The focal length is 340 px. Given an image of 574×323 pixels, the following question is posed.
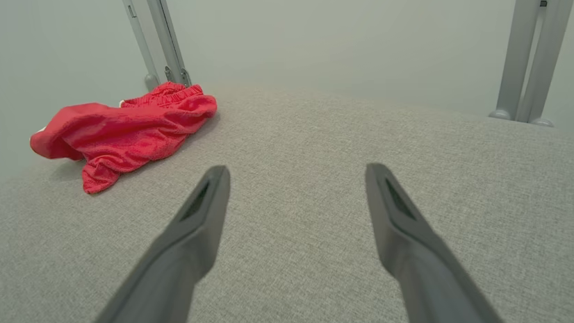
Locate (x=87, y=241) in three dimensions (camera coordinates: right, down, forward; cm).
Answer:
(-17.9, 7.2, 30.9)

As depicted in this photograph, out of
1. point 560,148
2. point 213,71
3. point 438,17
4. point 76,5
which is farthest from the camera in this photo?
point 213,71

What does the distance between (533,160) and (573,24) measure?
37.8 cm

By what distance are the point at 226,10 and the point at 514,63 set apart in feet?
2.387

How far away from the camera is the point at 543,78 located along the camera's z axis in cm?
57.9

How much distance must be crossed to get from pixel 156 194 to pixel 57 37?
851 mm

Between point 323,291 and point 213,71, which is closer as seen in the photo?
point 323,291

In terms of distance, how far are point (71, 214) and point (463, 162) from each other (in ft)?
1.253

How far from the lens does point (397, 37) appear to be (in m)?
0.706

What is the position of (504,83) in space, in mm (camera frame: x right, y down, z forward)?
(405, -145, 627)

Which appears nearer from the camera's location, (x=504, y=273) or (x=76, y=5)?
(x=504, y=273)

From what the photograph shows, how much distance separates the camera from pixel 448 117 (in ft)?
1.331

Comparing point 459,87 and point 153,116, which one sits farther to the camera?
point 459,87

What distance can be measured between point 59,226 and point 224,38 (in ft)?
2.681

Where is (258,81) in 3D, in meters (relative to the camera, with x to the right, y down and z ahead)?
(-0.083, -0.241, 1.029)

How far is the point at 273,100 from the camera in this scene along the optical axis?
509 millimetres

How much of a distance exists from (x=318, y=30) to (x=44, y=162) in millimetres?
624

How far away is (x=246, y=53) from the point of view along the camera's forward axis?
1.002 meters

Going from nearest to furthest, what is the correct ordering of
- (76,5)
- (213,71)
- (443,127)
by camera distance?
(443,127) → (76,5) → (213,71)

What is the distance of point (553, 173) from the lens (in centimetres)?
28.4

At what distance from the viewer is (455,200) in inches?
10.69

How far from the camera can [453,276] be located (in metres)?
0.070

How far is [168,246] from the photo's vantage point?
0.077 m
